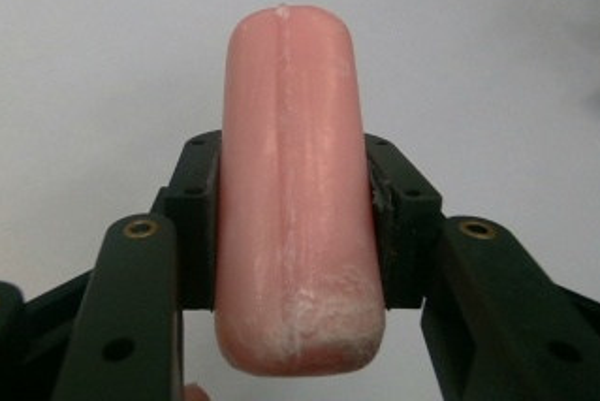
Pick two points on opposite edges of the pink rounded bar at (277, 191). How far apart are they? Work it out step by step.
Actual size ≈ 3.1 cm
Endpoints: (221, 191), (367, 191)
Size in pixels = 367 - 221 = 146 px
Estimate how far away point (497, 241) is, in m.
0.07
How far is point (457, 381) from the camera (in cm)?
6.8
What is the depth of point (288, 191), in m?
0.08
